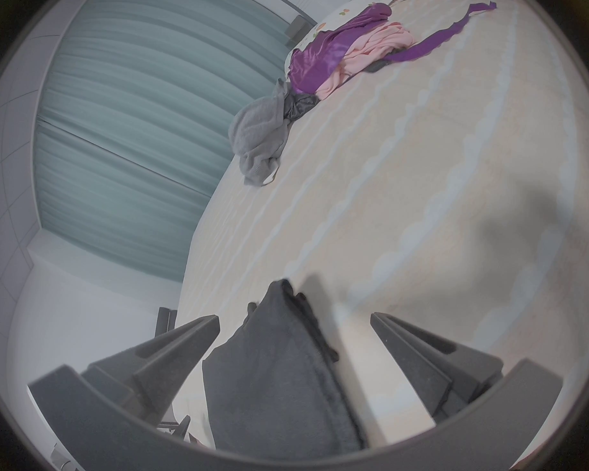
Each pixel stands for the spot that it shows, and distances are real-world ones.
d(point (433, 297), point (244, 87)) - 161.2 cm.
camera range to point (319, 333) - 12.9 cm.
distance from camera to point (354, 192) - 15.5 cm.
